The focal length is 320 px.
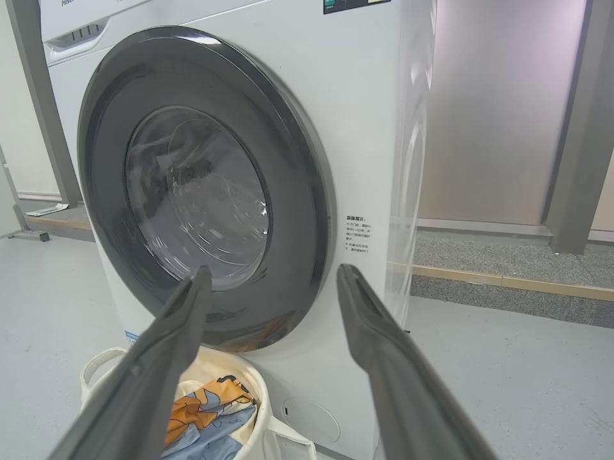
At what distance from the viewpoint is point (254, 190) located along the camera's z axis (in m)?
0.458

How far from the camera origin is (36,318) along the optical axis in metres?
1.052

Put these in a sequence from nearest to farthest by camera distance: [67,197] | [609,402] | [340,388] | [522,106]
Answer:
[340,388], [609,402], [522,106], [67,197]

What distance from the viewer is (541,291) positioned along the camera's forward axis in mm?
970

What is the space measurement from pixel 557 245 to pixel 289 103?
3.903 ft

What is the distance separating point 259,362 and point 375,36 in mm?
529

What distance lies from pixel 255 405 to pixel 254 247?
0.279 meters

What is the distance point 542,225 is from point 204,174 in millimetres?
1250

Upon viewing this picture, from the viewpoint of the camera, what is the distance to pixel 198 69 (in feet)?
1.239

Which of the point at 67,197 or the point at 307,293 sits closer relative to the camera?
the point at 307,293

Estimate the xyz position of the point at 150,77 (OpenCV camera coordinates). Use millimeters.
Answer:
(-220, -216, 420)

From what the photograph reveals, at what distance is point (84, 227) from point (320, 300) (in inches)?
73.97

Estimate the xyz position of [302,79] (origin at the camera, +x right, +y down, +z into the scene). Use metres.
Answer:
(-0.005, -0.178, 0.370)

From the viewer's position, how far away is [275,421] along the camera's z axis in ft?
1.536

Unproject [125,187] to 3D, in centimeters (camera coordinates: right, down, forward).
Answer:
(-34.5, -8.1, 56.3)

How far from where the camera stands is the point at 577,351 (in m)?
0.874

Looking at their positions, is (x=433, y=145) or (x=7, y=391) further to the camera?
(x=433, y=145)

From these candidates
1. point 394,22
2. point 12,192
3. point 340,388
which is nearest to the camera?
point 394,22

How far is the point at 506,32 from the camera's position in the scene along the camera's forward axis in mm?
1025

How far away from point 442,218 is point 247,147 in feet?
3.579

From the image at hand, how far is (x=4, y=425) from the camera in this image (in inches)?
25.25

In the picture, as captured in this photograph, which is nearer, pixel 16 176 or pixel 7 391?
pixel 7 391

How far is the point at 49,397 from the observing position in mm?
725
